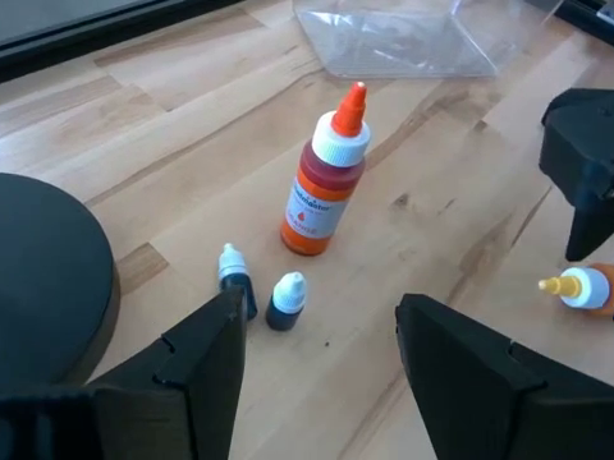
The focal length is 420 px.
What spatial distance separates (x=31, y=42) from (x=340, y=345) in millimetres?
342

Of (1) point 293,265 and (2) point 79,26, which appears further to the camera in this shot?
(2) point 79,26

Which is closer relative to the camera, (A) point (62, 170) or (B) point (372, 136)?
(A) point (62, 170)

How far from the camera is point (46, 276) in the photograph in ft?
0.712

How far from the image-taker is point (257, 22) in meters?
0.460

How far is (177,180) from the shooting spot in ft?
1.007

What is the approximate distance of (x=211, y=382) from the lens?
0.225 ft

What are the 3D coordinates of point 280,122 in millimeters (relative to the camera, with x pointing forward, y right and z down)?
(373, -24, -97)

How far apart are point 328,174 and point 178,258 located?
115 mm

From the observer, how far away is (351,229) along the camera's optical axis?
31.9cm

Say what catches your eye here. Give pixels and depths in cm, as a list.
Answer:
- upright orange bottle (324,185): 24.0 cm

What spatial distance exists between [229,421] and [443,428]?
4.3 cm

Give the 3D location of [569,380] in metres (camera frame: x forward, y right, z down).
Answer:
(0.064, 0.040, 0.023)

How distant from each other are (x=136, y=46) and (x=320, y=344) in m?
0.323

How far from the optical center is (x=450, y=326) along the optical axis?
3.28 inches

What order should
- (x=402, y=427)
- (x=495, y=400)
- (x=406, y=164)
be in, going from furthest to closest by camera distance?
(x=406, y=164) > (x=402, y=427) > (x=495, y=400)

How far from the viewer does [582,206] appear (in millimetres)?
223

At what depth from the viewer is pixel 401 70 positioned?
18.36 inches
